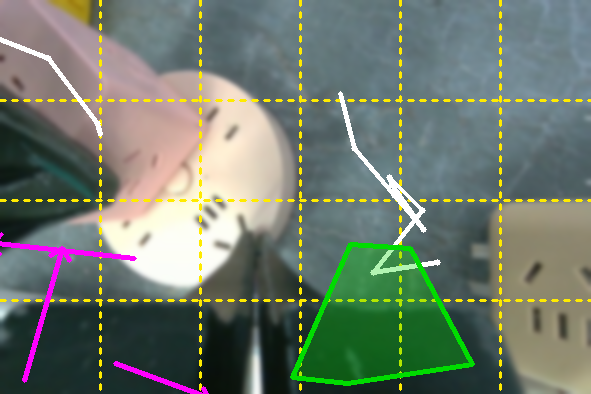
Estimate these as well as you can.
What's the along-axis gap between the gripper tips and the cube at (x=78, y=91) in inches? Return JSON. {"answer_in": 0.4}
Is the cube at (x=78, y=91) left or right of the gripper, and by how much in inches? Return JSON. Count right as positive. {"right_in": -2.1}
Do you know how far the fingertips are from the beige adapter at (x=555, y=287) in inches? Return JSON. {"answer_in": 3.9}
